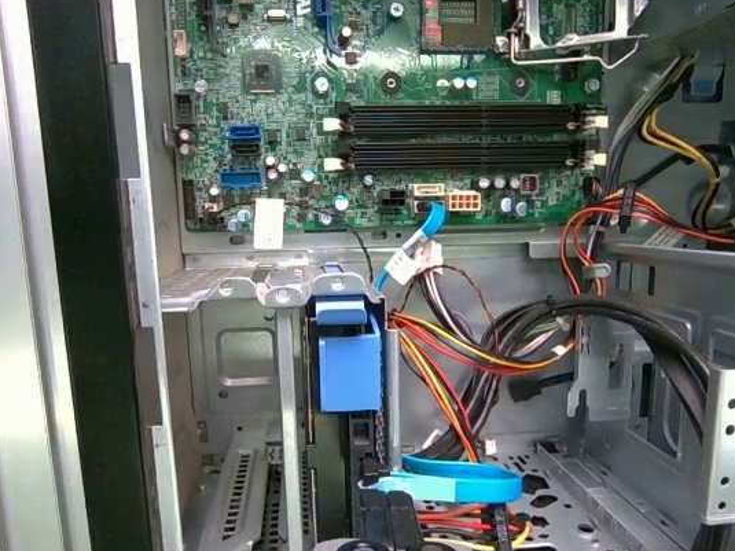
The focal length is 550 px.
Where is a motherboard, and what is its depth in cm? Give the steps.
Pixel: (363, 96)
Endpoints: (175, 101), (600, 94)
Size in the image = sqrt((600 - 175)^2 + (101 - 94)^2) = 425 px
Actual size: about 24.3 cm
Distance = focal length * actual size / size in the image = 550 * 24.3 / 425 = 31.4 cm
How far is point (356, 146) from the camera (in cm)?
30.3
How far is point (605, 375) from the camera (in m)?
0.302
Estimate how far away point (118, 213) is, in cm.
15.5
